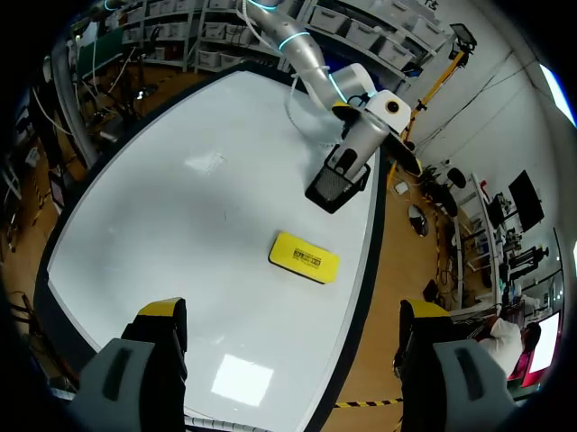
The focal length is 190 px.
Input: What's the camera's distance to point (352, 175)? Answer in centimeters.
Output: 29 centimeters
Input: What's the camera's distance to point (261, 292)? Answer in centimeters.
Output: 27 centimeters
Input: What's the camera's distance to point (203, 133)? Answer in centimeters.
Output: 36 centimeters
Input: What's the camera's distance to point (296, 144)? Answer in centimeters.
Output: 43 centimeters
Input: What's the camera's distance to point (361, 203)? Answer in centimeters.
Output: 41 centimeters
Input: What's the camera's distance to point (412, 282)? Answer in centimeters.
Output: 138 centimeters
